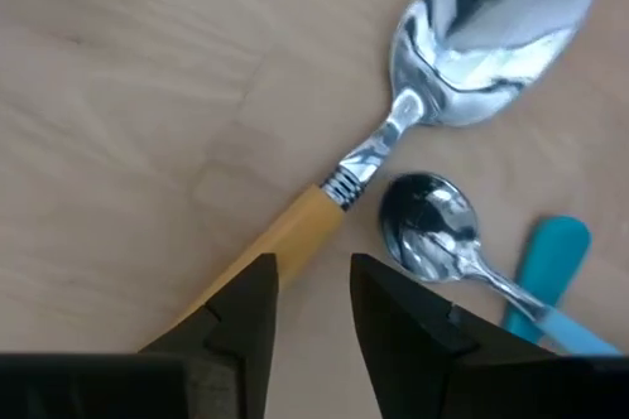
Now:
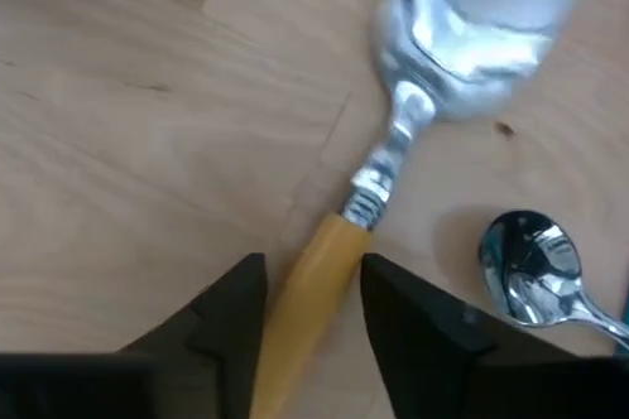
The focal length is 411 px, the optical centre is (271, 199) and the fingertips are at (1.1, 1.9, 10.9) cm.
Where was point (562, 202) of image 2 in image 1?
[467, 168]
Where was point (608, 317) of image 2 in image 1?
[500, 277]
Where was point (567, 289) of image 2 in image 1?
[463, 249]
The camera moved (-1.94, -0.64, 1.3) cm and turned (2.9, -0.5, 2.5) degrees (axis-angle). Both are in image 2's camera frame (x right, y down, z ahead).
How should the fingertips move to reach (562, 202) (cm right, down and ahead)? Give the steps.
Match in image 1: (467, 168)
Lens distortion: small
With the camera's turn undone = (467, 168) rotated by (-2.9, 0.5, -2.5) degrees = (470, 180)
Shift in x = 470 − 562 = -92 px
Pixels from centre = 470 − 271 = 199 px
Depth = (focal length × move right − pixels from centre × move ahead) ÷ shift = (411 × (-1.94) − 199 × 1.3) ÷ (-92) = (-797.34 − 258.7) ÷ (-92) = -1056.04 ÷ (-92) = 11.5 cm
Right of the camera = (x − centre x) × depth ÷ focal length = (562 − 271) × 11.5 ÷ 411 = 8.1 cm
Down from the camera = (y − centre y) × depth ÷ focal length = (202 − 199) × 11.5 ÷ 411 = 0.1 cm
Offset = (right, down, depth) − fingertips = (8.1, 0.1, 11.5) − (1.1, 1.9, 10.9) = (7.0, -1.8, 0.6) cm
Between the fingers? no
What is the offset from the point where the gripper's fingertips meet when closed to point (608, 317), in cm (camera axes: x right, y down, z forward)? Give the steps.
Match in image 1: (500, 277)
Lens distortion: small
With the camera's turn undone = (500, 277) rotated by (-2.9, 0.5, -2.5) degrees = (511, 289)
Shift in x = 511 − 608 = -97 px
Pixels from centre = 511 − 271 = 240 px
Depth = (focal length × move right − pixels from centre × move ahead) ÷ shift = (411 × (-1.94) − 240 × 1.3) ÷ (-97) = (-797.34 − 312) ÷ (-97) = -1109.34 ÷ (-97) = 11.4 cm
Right of the camera ≈ 9.5 cm
Down from the camera ≈ 3.3 cm
Offset = (right, down, depth) − fingertips = (9.5, 3.3, 11.4) − (1.1, 1.9, 10.9) = (8.4, 1.4, 0.5) cm
Between the fingers? no
